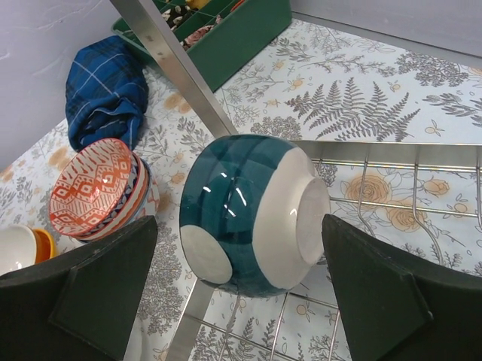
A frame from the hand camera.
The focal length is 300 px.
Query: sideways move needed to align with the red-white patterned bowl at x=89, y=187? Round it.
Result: Left: 19 centimeters
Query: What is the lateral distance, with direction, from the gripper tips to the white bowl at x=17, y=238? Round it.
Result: Left: 29 centimeters
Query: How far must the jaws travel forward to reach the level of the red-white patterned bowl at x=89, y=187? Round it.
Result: 15 centimeters
